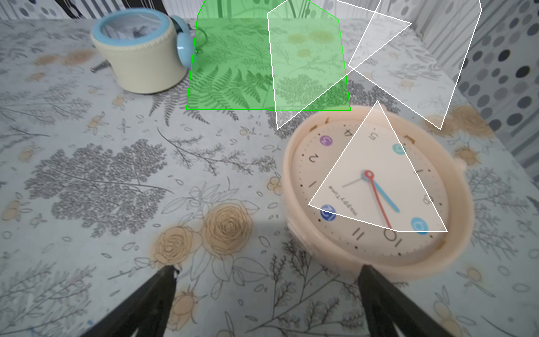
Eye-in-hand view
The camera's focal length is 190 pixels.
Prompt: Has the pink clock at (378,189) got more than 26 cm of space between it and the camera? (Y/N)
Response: N

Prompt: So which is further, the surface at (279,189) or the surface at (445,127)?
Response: the surface at (445,127)

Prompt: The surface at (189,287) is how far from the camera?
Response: ~12.9 cm

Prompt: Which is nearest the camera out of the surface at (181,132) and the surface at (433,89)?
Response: the surface at (181,132)

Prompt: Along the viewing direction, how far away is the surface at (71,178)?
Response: ~17.0 cm

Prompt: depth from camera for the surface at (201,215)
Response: ~15.5 cm

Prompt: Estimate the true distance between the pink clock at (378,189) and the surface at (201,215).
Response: ~13.4 cm

